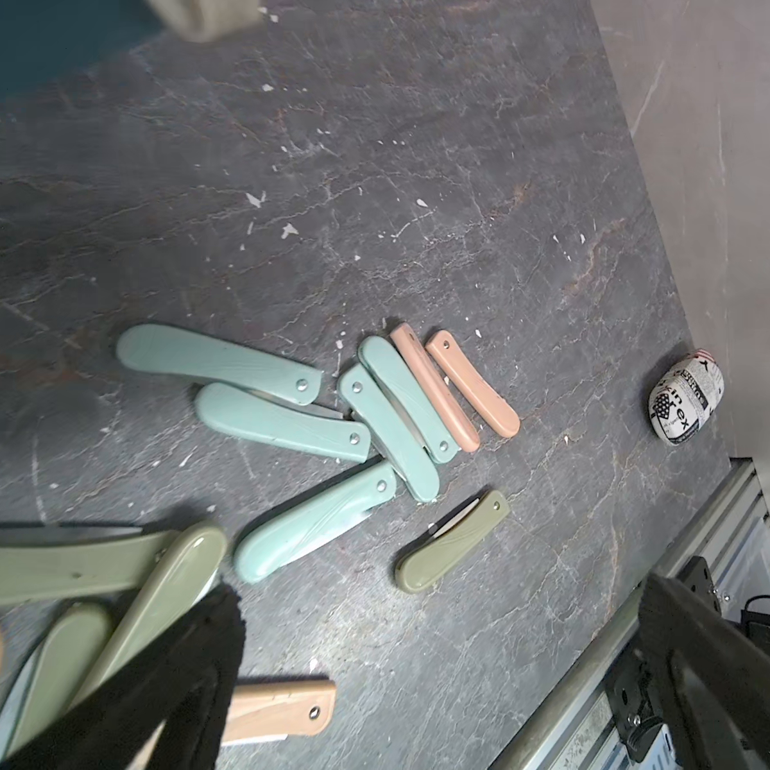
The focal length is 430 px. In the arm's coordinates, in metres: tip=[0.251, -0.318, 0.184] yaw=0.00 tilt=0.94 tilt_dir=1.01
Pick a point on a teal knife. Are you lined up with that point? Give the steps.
Teal knife: at (158, 348)
Going straight down, the gripper lands at: (261, 551)
Gap right in the image: about -0.059 m
Gap up in the image: about 0.090 m
Image right, in the arm's axes = (cos(yaw), sin(yaw)) = (cos(0.00), sin(0.00)) = (1.000, 0.000)
Image up, in the arm's axes = (-sin(yaw), cos(yaw)) = (0.000, 1.000)
Move = gap right * image right + gap up * image up = -0.059 * (1.000, 0.000) + 0.090 * (0.000, 1.000) = (-0.059, 0.090) m
New position = tip + move = (0.251, -0.318) + (-0.059, 0.090) = (0.192, -0.228) m
Distance to move = sqrt((-0.059)^2 + 0.090^2) = 0.108 m
Lined up (within 0.02 m)? 0.108 >= 0.02, so no
